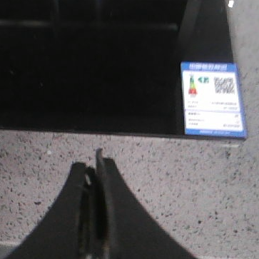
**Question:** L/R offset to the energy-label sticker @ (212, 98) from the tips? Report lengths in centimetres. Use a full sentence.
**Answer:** Laterally, the energy-label sticker @ (212, 98) lies away from the gripper tips by 9.9 cm right.

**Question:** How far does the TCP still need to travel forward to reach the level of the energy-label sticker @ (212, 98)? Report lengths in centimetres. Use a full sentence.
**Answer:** The fingertips would draw even with the energy-label sticker @ (212, 98) after a forward move of 17.4 cm.

